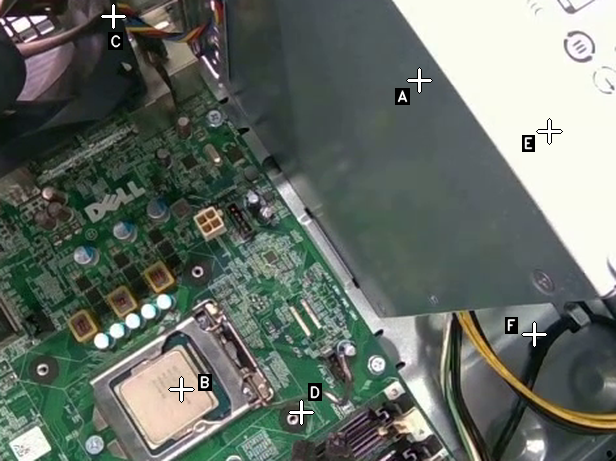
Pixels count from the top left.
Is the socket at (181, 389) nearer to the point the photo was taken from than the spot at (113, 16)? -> No
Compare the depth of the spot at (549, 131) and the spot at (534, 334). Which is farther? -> The spot at (534, 334)
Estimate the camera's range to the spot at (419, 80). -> 10.7 cm
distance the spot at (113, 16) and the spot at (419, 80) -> 9.1 cm
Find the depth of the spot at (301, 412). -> 21.7 cm
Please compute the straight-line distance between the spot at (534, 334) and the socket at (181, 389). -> 16.6 cm
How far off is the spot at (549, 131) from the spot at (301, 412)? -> 16.0 cm
